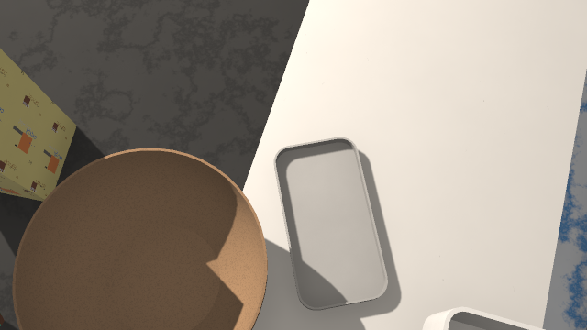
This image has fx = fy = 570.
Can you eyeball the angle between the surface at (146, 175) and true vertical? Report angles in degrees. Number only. 25
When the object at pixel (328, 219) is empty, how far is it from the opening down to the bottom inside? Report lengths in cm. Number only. 0.9
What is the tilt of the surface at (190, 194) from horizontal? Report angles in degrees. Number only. 52
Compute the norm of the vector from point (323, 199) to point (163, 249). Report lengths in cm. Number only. 13.8
